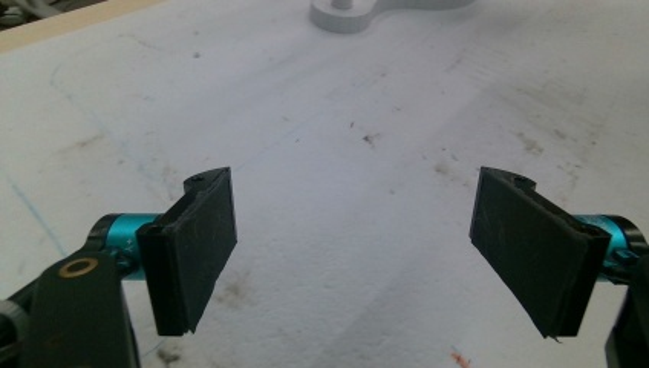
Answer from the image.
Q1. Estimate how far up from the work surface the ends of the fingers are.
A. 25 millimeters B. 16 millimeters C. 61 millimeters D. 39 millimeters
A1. C.

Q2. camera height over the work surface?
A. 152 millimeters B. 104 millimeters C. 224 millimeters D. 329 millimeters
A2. A.

